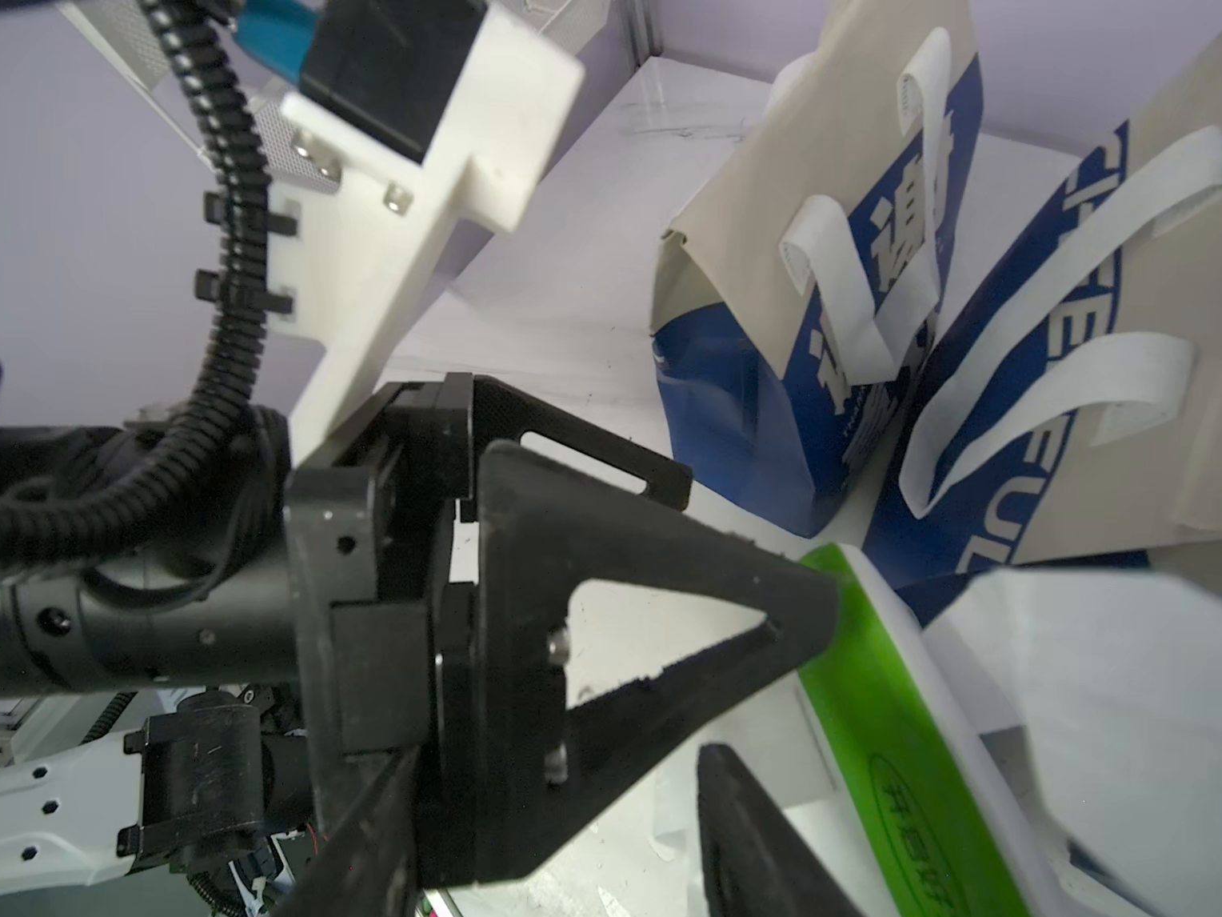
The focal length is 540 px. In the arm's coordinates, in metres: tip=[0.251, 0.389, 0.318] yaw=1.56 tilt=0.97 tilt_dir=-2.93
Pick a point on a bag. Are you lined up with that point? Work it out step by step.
Bag: pixel (799, 265)
Going straight down, the gripper lands at: (561, 775)
Gap right in the picture ≈ 0.077 m
Gap up in the picture ≈ 0.177 m
Picture right, in the arm's axes = (cos(yaw), sin(yaw)) = (cos(1.56), sin(1.56)) = (0.011, 1.000)
Picture up, in the arm's axes = (-sin(yaw), cos(yaw)) = (-1.000, 0.011)
Move = gap right × picture right + gap up × picture up = 0.077 × (0.011, 1.000) + 0.177 × (-1.000, 0.011) = (-0.176, 0.079) m
Goal = tip + move = (0.251, 0.389) + (-0.176, 0.079) = (0.075, 0.468) m
Distance to move = √((-0.176)² + 0.079²) = 0.193 m
Lined up (within 0.02 m)? 0.193 ≥ 0.02, so no
